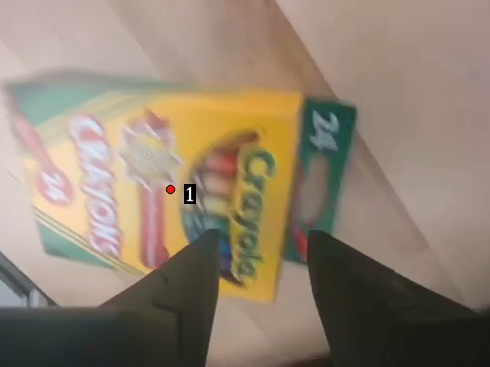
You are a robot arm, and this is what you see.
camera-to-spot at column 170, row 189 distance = 10.9 cm.
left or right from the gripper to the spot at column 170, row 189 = Left.
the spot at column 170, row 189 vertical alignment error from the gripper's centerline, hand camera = 1.6 cm up.
